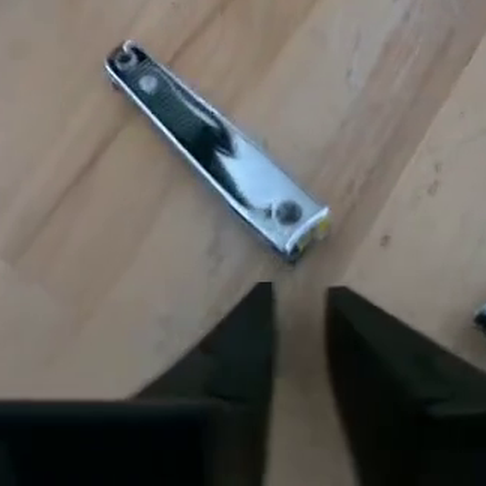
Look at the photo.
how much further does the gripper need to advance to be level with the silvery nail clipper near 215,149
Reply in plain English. 2.7 cm more.
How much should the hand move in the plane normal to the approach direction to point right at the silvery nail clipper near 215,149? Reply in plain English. It's 1.9 cm left and 2.8 cm up in the gripper's frame.
